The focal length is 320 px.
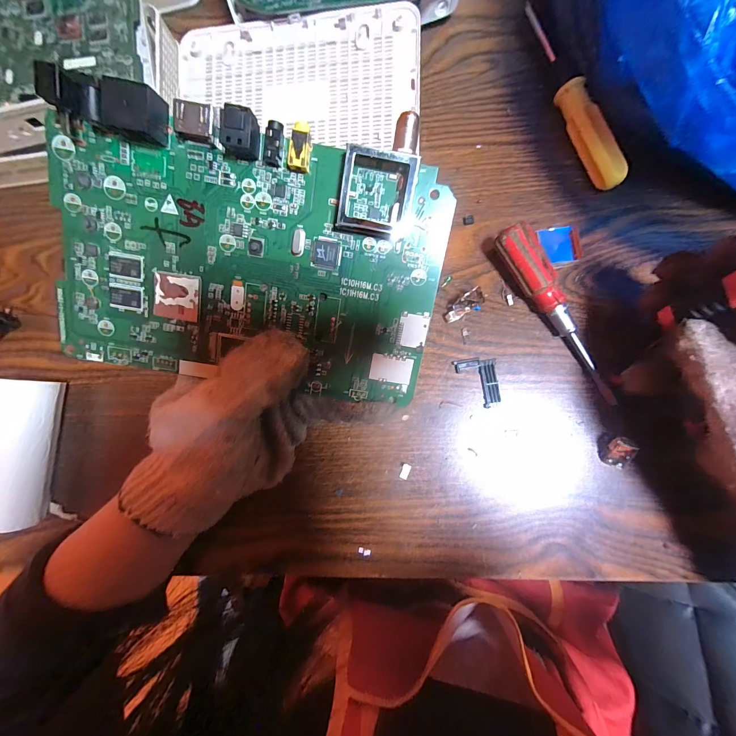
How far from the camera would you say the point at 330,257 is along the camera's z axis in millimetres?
138

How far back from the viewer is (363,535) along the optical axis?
235 millimetres

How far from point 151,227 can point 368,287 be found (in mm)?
94

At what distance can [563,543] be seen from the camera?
0.731 feet

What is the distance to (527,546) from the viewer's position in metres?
0.225

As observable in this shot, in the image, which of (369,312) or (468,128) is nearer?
(369,312)

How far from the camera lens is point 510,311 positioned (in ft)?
0.785

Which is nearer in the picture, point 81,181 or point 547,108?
point 81,181

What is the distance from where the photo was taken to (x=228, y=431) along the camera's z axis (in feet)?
0.459

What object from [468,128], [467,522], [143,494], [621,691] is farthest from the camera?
[621,691]

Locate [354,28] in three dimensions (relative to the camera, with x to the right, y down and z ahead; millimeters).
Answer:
(-9, -236, 224)

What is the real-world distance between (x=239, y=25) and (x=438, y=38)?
156 mm

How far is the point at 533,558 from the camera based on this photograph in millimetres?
224

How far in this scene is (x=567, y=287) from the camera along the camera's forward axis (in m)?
0.239

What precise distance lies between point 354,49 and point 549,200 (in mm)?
178

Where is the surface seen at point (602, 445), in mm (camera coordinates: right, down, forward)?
(164, 54, 224)

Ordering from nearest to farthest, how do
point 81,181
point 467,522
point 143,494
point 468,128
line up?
1. point 81,181
2. point 143,494
3. point 467,522
4. point 468,128

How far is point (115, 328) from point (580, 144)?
0.321 metres

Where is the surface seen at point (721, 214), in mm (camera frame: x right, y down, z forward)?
(254, -111, 231)

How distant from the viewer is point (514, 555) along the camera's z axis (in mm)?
225

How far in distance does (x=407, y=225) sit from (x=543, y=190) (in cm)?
17.7

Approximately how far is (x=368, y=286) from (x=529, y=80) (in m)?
0.252

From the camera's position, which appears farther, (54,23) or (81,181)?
(54,23)
